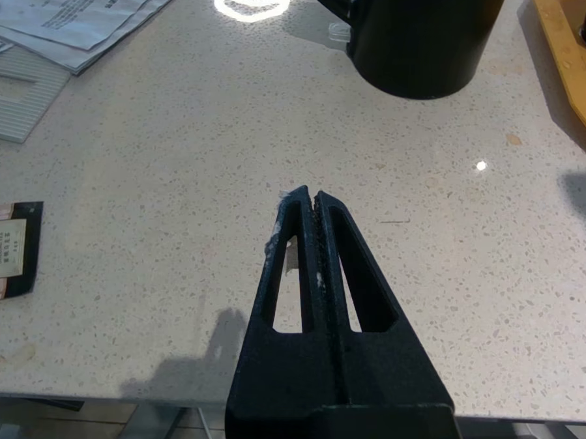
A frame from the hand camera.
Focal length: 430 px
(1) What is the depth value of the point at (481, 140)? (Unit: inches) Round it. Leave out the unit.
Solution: 16
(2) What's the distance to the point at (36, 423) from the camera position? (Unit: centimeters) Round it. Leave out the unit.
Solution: 102
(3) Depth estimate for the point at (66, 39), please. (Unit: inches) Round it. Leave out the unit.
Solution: 18
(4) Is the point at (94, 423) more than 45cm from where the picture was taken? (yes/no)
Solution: yes
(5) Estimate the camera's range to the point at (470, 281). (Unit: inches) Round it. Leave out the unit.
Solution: 13
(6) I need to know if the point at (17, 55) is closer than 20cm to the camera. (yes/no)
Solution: no
